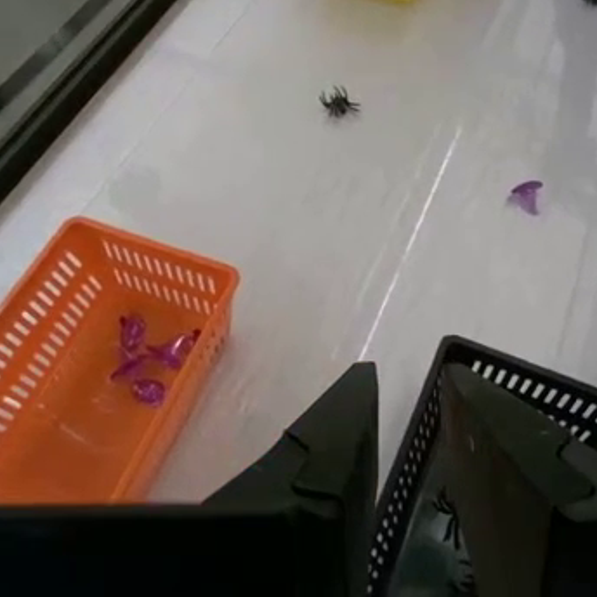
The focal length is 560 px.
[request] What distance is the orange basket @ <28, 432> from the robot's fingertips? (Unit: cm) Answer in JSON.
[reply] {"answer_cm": 29.5}
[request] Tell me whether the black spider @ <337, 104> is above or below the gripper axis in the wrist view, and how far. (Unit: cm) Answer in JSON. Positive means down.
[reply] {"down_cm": -4.1}
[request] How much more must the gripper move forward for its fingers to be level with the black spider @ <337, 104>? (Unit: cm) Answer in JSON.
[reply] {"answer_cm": 37.6}
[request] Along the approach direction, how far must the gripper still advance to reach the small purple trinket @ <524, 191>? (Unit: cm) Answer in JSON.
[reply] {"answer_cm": 31.2}
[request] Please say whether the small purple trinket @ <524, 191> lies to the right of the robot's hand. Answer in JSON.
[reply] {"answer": true}
